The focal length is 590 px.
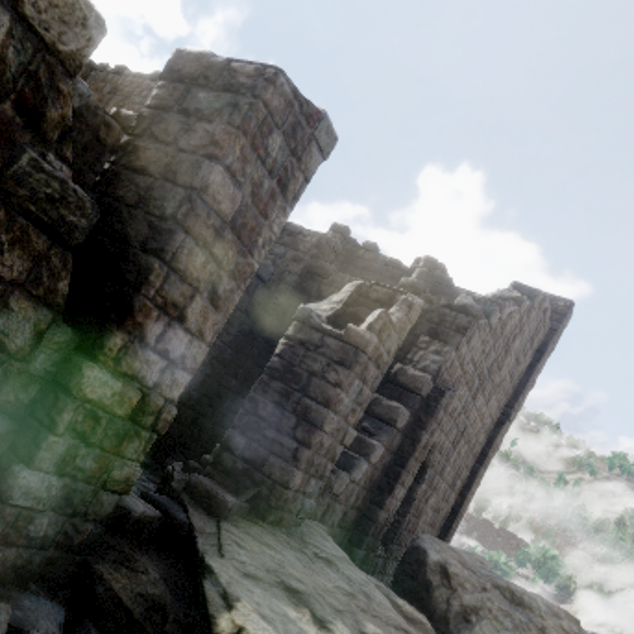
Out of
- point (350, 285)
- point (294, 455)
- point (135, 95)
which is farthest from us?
point (135, 95)

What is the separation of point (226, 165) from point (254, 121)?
0.47m

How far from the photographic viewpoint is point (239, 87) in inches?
209

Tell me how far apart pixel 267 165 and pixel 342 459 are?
7.49 metres

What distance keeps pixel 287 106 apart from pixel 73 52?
2142 mm

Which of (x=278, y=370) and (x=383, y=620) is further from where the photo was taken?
(x=278, y=370)

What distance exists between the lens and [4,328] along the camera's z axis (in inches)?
163

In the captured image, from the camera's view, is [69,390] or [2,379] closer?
[2,379]

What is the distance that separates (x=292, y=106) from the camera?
5.57m

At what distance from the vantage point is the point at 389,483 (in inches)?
527

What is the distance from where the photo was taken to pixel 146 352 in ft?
16.6

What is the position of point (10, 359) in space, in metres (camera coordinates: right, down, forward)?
(-2.37, 0.33, 4.27)

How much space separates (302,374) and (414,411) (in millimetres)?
5142

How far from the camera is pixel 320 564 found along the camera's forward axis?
26.5 ft

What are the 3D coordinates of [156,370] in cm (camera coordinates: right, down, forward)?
(-149, 49, 526)

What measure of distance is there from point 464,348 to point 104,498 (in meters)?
11.3

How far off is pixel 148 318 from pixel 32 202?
1409 millimetres

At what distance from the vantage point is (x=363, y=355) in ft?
29.8

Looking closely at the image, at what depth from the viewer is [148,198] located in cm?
513

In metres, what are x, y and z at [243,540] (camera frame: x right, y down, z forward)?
(-0.93, 2.76, 7.17)

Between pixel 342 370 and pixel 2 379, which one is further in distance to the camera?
pixel 342 370

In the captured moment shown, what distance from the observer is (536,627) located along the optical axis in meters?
14.4

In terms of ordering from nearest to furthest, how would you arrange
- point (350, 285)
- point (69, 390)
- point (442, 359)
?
point (69, 390) < point (350, 285) < point (442, 359)
